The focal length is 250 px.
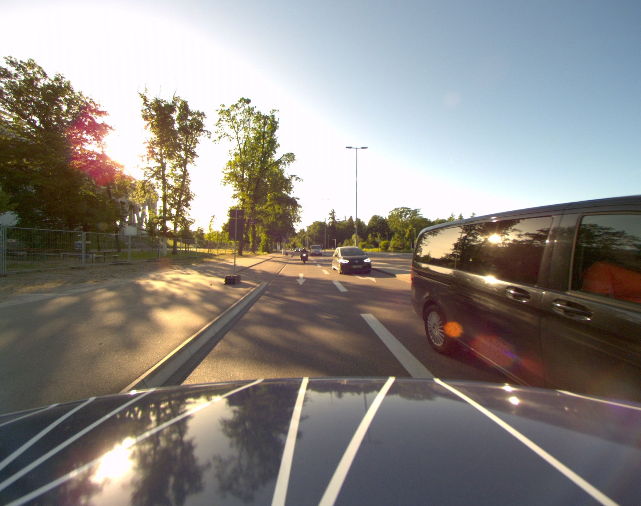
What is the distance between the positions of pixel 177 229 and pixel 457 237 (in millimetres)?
37116

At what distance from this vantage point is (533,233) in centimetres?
232

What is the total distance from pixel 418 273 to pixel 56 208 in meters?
32.1

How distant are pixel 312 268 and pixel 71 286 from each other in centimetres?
1393

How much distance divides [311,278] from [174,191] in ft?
85.8

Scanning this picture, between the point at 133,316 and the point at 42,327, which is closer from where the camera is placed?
the point at 42,327

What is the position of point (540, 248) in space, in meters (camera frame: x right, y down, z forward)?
(1.77, -0.03, 2.18)

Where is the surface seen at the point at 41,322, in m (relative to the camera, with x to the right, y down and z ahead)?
(-5.68, 1.40, 4.84)

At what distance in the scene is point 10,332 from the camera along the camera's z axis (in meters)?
4.22

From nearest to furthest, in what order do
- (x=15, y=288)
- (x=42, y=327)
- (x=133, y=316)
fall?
1. (x=42, y=327)
2. (x=133, y=316)
3. (x=15, y=288)

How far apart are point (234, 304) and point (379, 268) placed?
11.7 meters

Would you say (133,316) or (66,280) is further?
(66,280)

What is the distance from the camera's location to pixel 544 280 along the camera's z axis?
232 centimetres

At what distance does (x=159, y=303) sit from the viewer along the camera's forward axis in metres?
6.67

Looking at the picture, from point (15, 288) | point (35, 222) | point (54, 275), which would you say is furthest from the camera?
point (35, 222)

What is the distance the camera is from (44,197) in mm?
22946

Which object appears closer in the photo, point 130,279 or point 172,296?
point 172,296

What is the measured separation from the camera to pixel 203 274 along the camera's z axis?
1368 centimetres

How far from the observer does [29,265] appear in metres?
14.5

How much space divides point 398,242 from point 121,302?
63903 mm

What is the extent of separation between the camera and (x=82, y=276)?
11.0 meters

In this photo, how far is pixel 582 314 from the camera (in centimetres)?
207

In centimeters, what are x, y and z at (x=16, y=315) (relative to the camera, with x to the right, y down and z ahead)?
(-671, 138, 524)
